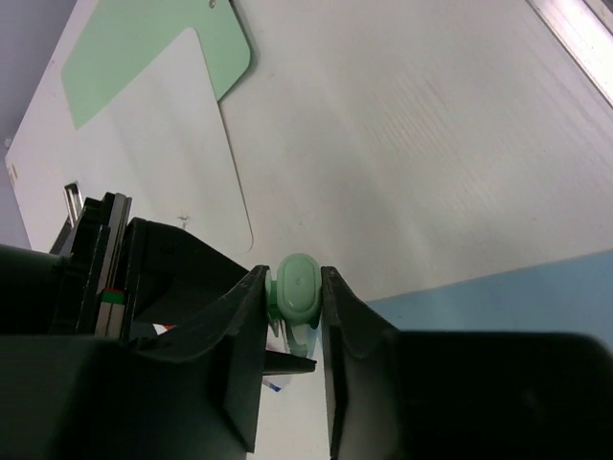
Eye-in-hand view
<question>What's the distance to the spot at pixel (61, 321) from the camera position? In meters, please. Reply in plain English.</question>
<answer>It's about 0.120 metres away.</answer>
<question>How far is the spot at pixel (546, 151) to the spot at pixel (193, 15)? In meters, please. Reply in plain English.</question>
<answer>Around 0.322 metres, point to point.</answer>
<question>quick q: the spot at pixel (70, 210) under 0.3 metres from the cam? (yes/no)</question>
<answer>no</answer>
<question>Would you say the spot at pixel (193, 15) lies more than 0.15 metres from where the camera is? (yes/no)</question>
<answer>yes</answer>
